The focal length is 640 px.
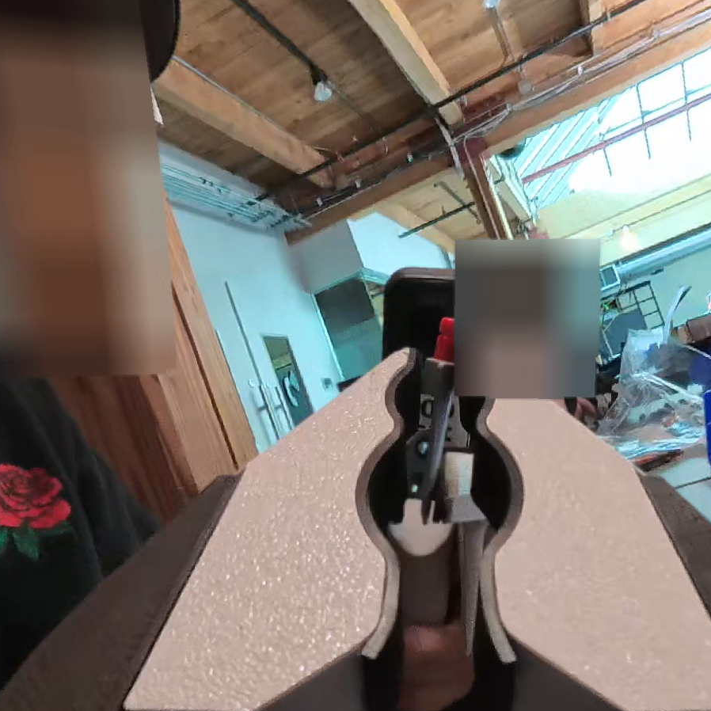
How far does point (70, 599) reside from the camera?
331 millimetres

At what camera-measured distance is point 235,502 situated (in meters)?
0.091

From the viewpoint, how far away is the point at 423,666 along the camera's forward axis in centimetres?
21.6

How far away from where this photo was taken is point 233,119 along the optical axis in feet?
14.801

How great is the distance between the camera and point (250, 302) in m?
5.064

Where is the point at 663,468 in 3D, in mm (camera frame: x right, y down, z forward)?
(398, 150, 763)

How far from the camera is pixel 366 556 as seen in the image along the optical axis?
0.079 m

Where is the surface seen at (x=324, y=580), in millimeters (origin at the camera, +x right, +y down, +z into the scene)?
(-3, 28, 76)

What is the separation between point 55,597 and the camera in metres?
0.324

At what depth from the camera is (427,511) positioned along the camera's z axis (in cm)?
13.6

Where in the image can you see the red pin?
[445, 340]
